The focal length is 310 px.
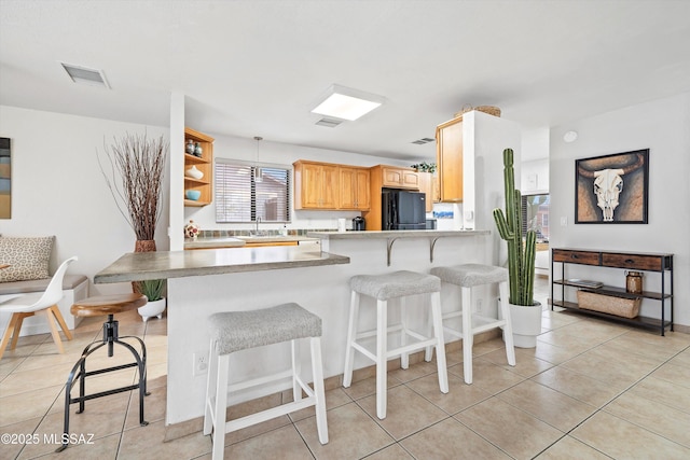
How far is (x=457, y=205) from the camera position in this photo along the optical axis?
3.20 meters

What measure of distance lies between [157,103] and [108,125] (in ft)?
3.77

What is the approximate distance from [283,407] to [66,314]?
3.13 metres

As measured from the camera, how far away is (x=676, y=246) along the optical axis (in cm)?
318

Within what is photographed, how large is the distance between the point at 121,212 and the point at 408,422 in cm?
417

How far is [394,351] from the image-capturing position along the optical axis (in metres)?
1.81

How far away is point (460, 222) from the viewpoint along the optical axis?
10.2 ft

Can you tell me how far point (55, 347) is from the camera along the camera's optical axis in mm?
2750

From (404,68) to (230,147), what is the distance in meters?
3.11

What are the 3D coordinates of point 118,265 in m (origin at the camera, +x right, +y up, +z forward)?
(-1.01, -0.16, 1.39)

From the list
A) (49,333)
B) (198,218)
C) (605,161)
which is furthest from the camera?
(198,218)

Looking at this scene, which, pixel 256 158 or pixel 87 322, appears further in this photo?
pixel 256 158

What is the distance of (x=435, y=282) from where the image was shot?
1979 mm

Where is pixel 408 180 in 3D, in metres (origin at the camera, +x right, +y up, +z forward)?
(1.16, 0.91, 5.77)

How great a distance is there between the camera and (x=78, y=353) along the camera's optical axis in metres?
2.62

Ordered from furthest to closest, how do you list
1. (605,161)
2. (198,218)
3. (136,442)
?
(198,218) > (605,161) > (136,442)

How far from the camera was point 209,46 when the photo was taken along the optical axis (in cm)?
227

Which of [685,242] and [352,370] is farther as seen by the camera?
[685,242]

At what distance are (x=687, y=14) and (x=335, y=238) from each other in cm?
256

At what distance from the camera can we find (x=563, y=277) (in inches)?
152

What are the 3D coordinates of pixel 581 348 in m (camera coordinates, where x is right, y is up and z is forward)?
(2.05, -1.02, 2.70)

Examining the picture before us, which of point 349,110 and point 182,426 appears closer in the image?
point 182,426

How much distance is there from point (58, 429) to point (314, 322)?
61.0 inches
